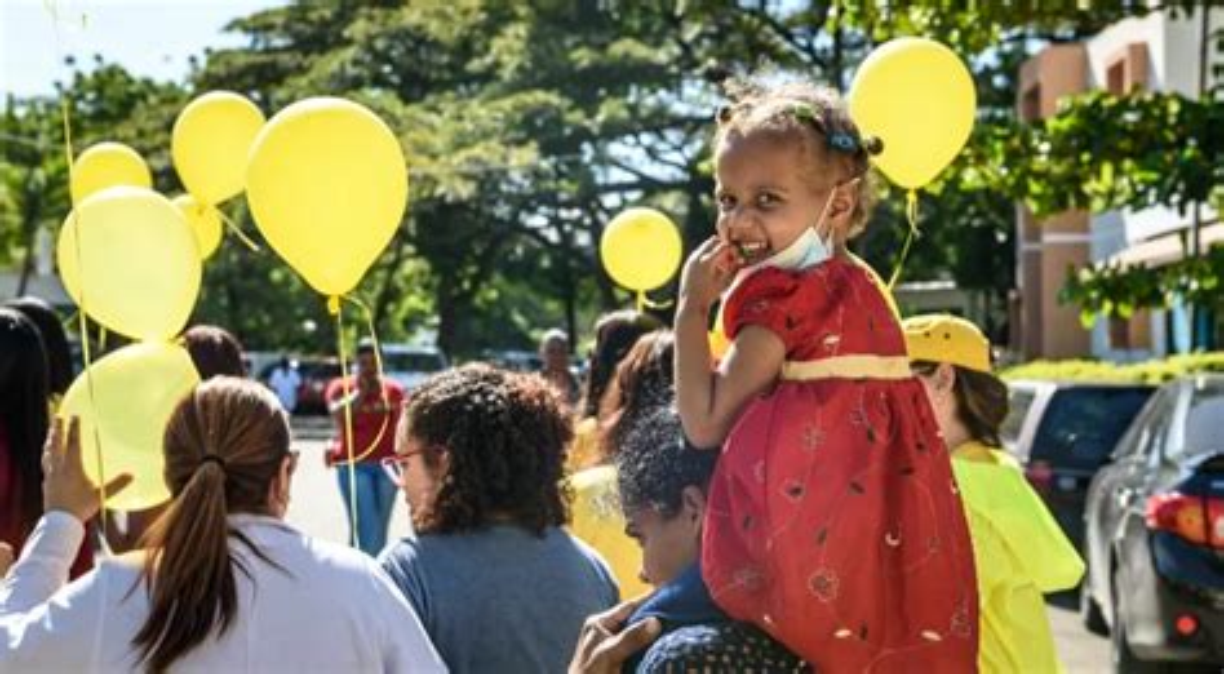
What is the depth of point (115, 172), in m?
7.004
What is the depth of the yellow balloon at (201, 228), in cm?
689.8
